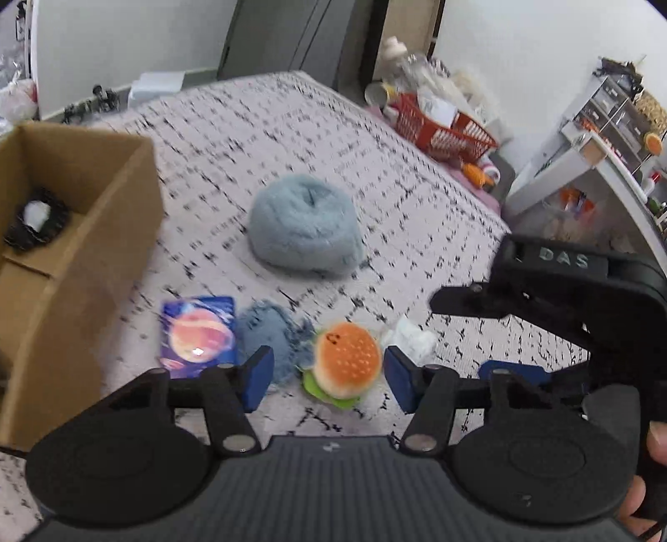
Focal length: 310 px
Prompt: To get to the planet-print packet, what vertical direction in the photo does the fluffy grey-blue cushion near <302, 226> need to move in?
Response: down

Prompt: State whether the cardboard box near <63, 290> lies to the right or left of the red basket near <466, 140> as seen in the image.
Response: left

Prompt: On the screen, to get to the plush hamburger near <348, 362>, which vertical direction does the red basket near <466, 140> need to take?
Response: down

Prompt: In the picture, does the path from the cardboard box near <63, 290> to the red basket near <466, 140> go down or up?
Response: up

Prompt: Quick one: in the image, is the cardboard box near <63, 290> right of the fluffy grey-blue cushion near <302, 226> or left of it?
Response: left

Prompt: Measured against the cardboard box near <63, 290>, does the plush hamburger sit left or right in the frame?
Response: right

